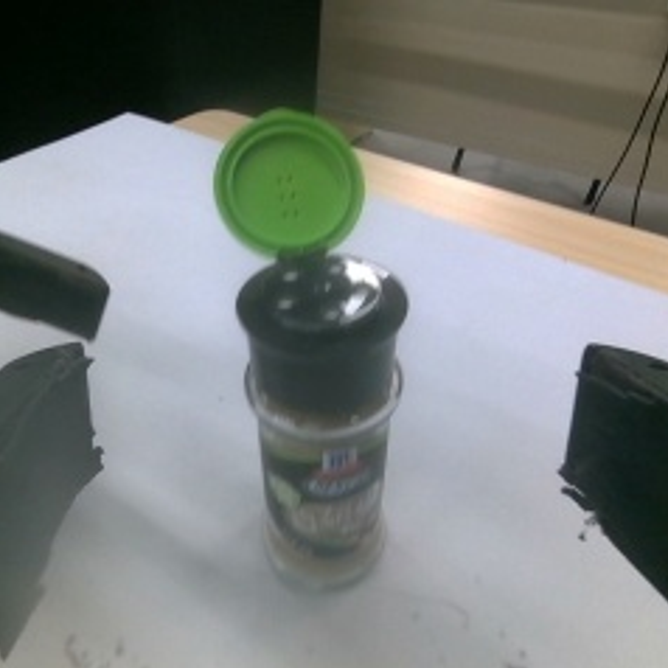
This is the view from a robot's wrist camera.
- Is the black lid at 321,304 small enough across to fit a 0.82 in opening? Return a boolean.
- False
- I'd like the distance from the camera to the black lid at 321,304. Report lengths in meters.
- 0.142 m.
